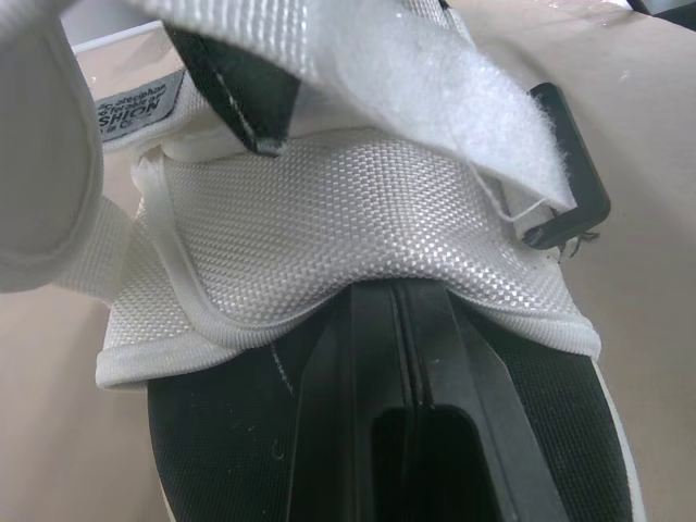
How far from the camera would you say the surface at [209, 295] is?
0.086 m.

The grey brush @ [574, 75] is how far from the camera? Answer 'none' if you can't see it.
none

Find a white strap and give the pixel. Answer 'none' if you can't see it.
[325, 238]

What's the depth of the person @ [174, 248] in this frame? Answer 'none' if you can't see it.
none

